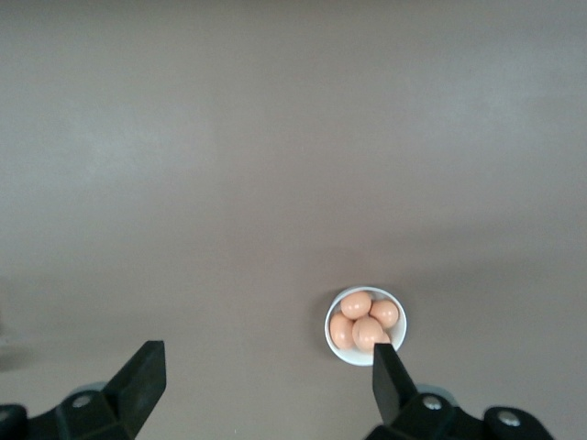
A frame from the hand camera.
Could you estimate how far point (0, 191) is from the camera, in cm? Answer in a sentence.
Point (0, 191) is at a depth of 52.2 cm.
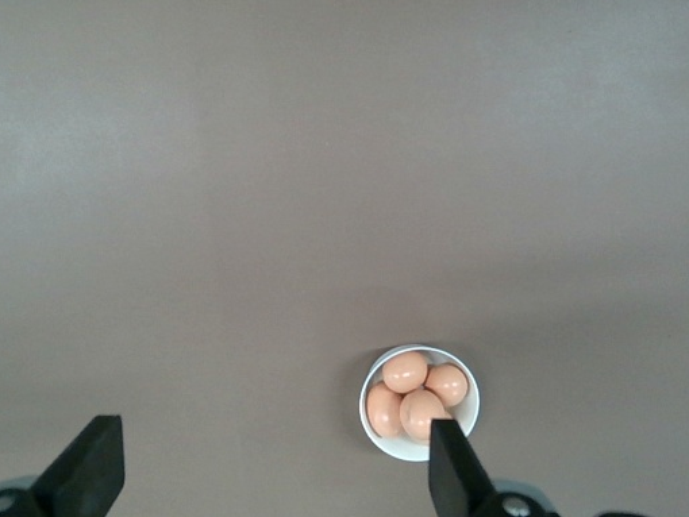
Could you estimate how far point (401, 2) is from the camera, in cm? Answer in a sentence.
Point (401, 2) is at a depth of 50.8 cm.
